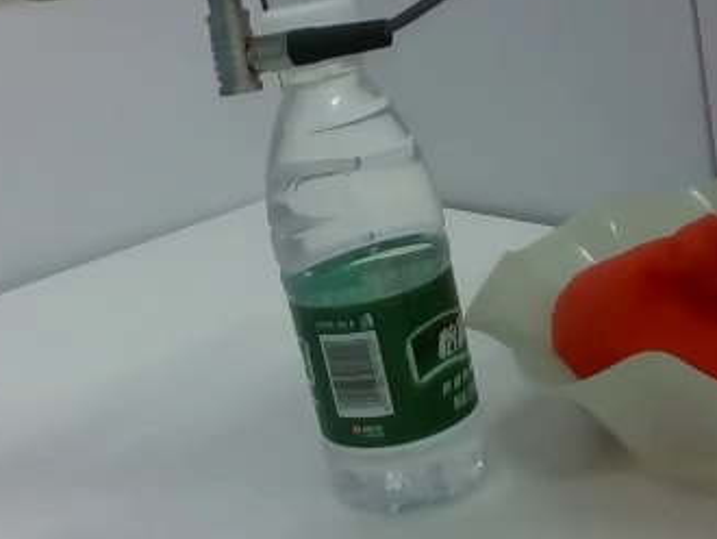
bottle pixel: <374, 307>
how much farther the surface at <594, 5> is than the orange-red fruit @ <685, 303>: 204 mm.
